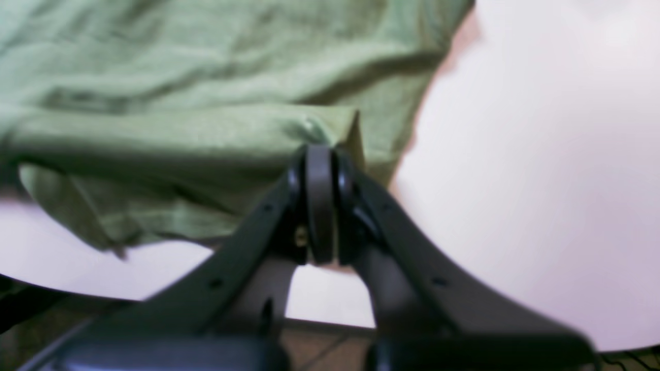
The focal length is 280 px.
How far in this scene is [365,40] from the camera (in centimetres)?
17.3

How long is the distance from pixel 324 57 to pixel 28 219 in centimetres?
21.1

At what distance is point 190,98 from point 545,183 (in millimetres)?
237

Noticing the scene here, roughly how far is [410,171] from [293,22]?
0.386 ft

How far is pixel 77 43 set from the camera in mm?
176

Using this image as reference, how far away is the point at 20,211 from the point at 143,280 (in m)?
0.088

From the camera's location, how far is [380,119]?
0.175 meters

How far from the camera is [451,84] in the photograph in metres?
0.176

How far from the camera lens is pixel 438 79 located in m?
0.175

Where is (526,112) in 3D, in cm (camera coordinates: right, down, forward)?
(12.6, -4.7, 18.0)

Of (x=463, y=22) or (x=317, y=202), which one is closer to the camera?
(x=317, y=202)

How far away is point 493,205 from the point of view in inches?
7.28

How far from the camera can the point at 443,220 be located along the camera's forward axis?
18.4 cm

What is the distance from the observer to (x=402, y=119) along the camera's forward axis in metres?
0.175

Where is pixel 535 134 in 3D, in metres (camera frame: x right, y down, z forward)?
(0.133, -0.033, 0.182)

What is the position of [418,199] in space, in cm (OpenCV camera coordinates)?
(5.7, 0.9, 18.2)

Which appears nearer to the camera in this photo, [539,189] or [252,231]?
[252,231]

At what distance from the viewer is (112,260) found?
176 millimetres

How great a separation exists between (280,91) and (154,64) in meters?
0.084

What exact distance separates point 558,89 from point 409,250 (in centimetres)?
18.7
